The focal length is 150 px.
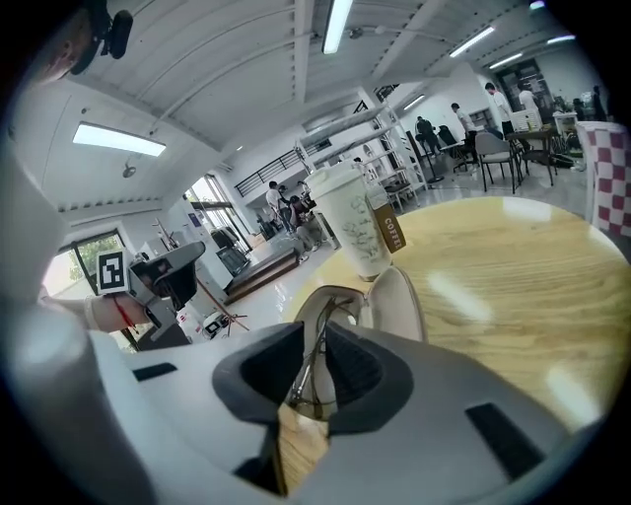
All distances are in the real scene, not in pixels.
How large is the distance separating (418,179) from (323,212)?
3.63 m

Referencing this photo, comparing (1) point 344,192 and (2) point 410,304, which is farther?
(1) point 344,192

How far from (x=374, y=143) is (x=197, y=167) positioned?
5.03 metres

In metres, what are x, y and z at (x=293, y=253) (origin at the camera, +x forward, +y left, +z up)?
(2.857, 0.407, -0.074)

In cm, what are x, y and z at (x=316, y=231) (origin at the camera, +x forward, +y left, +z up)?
(286.8, -5.1, 36.7)

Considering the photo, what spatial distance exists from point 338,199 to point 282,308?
5.840 ft

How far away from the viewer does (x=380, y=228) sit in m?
0.20

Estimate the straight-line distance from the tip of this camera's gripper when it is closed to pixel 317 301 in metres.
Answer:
0.09

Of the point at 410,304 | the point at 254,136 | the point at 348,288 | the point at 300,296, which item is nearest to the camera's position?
the point at 410,304

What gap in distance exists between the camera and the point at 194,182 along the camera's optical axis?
2.50 m

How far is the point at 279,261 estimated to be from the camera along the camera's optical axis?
2872 mm

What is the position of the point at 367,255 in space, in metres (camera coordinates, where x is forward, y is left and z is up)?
(0.224, -0.082, -0.009)

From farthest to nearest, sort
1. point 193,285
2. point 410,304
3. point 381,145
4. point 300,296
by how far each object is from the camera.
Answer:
point 381,145 → point 300,296 → point 193,285 → point 410,304

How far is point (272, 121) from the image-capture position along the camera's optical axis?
237.0 cm

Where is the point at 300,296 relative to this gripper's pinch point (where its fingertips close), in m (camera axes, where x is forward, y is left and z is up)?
(0.224, 0.025, -0.053)

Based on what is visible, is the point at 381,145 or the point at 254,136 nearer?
the point at 254,136

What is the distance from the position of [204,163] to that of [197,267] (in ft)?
6.78

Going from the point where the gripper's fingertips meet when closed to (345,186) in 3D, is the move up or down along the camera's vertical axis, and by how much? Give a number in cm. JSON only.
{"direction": "up", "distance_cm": 13.4}

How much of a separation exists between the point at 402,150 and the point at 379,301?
365.1 centimetres

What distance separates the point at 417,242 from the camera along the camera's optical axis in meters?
0.27

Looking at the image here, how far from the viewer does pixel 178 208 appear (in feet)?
9.40

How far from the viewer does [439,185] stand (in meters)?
2.24

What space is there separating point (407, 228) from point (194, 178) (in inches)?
146.04

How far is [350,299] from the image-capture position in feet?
0.68

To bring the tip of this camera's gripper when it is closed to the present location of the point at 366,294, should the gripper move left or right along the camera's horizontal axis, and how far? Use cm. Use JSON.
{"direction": "right", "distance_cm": 8.3}

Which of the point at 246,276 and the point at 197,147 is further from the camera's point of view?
the point at 246,276

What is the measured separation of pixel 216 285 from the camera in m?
2.67
